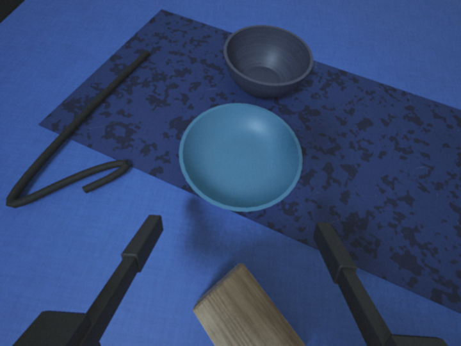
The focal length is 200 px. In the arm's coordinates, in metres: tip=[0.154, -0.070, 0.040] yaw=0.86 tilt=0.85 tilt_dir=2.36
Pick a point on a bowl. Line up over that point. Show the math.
Bowl: pixel (240, 157)
Spot straight below the gripper: (232, 234)
Error right in the picture ≈ 0.003 m
Error up in the picture ≈ 0.070 m
Picture right, in the arm's axes = (cos(yaw), sin(yaw)) = (cos(0.86), sin(0.86)) = (0.652, 0.758)
Picture up, in the arm's axes = (-sin(yaw), cos(yaw)) = (-0.758, 0.652)
Move = error right × picture right + error up × picture up = 0.003 × (0.652, 0.758) + 0.070 × (-0.758, 0.652) = (-0.051, 0.048) m
Target = tip + move = (0.154, -0.070) + (-0.051, 0.048) = (0.103, -0.022) m
Distance to move = √((-0.051)² + 0.048²) = 0.070 m
Already lined up (within 0.02 m)? 0.070 ≥ 0.02, so no
